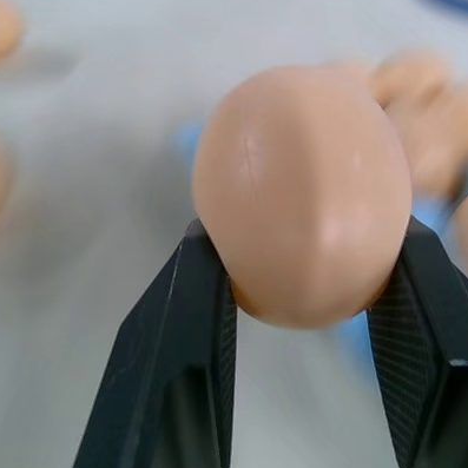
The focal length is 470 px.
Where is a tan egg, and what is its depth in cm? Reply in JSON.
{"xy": [302, 182], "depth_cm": 6.6}
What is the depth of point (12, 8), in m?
0.271
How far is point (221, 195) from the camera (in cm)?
7.1
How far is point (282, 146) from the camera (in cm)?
6.8
